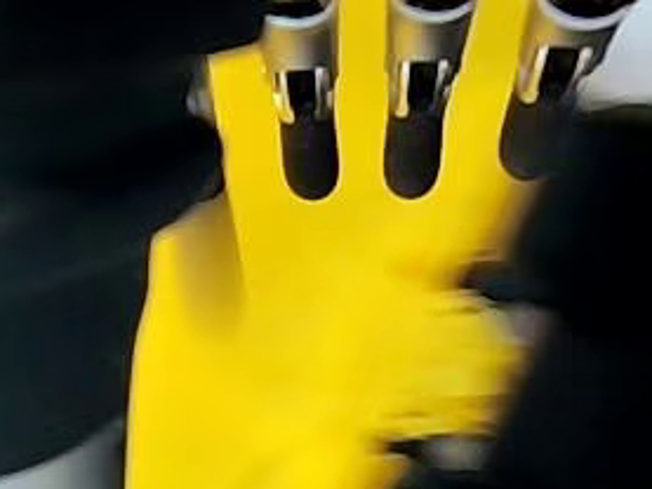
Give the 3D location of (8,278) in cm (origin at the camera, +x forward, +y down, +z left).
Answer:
(6.1, 0.3, 2.6)

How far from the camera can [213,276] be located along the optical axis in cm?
23.0

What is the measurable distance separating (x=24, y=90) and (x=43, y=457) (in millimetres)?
37

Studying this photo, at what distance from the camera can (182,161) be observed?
7.0cm

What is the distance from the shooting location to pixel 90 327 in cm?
7.0

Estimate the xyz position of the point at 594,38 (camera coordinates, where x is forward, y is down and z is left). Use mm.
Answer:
(133, -33, -43)

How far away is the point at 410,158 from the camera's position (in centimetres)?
16.6

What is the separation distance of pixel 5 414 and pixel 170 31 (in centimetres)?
3.8

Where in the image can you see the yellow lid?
[311,346]

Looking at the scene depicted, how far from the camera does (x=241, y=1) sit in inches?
2.95

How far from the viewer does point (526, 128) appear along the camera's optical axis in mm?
154

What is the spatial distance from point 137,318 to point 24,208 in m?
0.024

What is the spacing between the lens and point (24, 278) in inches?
2.44

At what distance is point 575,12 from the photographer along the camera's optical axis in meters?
0.126
